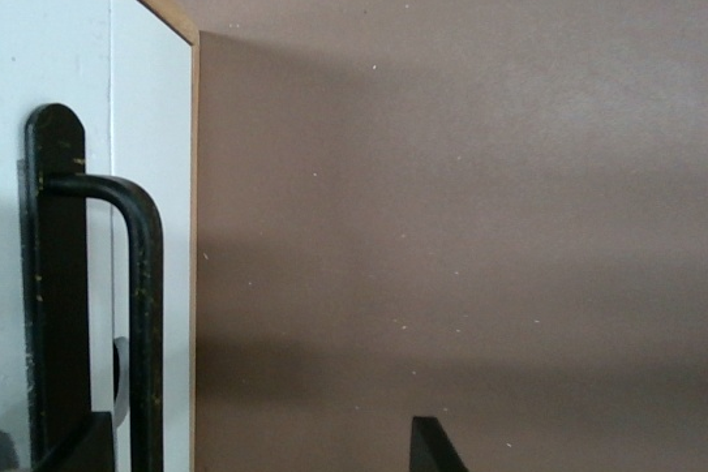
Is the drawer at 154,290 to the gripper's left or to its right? left
